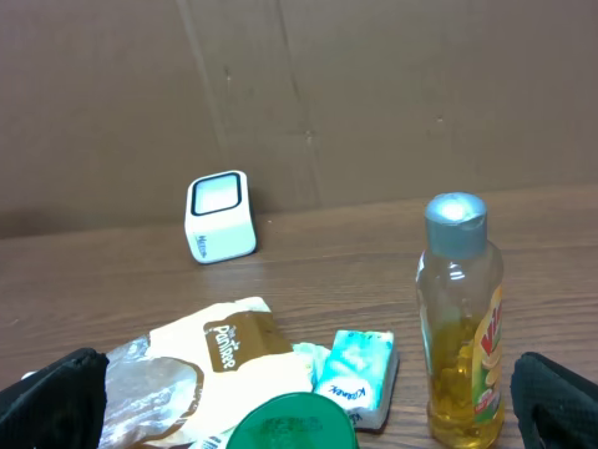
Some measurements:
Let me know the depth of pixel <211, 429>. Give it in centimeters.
~27.9 centimeters
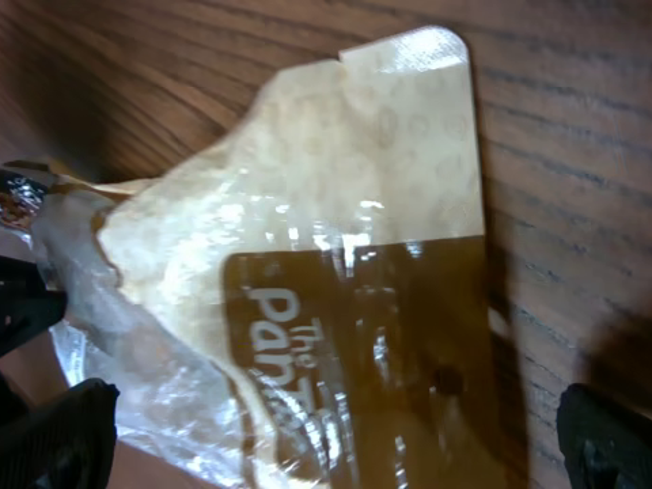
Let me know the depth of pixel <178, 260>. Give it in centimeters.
~14.3 centimeters
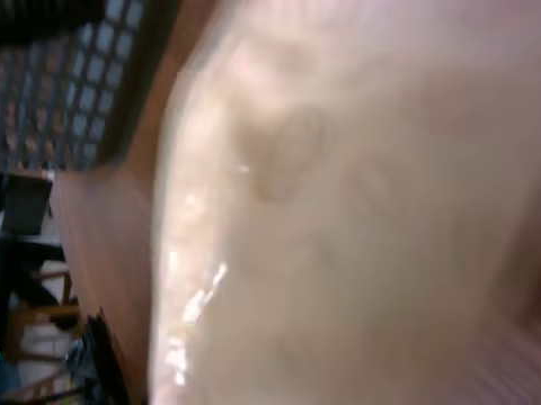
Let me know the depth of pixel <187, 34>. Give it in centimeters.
~40.1 centimeters
